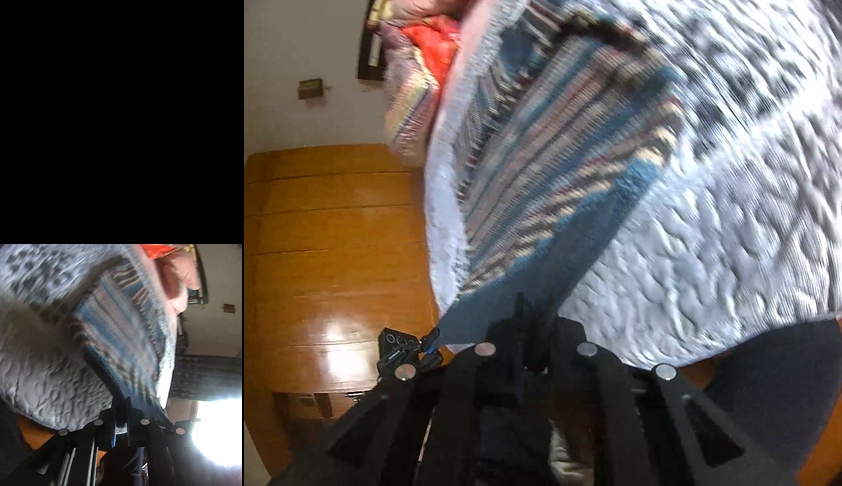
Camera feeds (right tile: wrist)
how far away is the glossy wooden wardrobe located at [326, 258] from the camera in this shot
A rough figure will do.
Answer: 153 cm.
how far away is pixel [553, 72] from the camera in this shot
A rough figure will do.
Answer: 27 cm.
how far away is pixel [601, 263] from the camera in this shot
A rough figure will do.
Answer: 24 cm.
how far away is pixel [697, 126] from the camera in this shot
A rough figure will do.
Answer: 15 cm.
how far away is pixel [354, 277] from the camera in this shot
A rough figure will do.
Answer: 164 cm.
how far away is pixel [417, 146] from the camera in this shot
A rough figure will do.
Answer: 98 cm.
